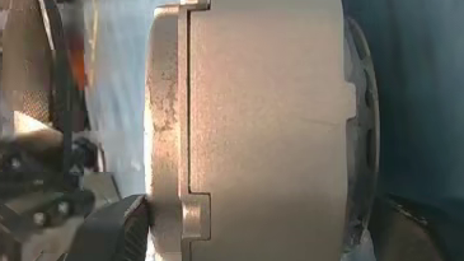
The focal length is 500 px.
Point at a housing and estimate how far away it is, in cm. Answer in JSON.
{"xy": [263, 101], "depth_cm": 8.3}
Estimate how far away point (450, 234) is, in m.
0.077
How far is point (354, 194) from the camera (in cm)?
9.8
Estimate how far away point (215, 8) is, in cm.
8.8
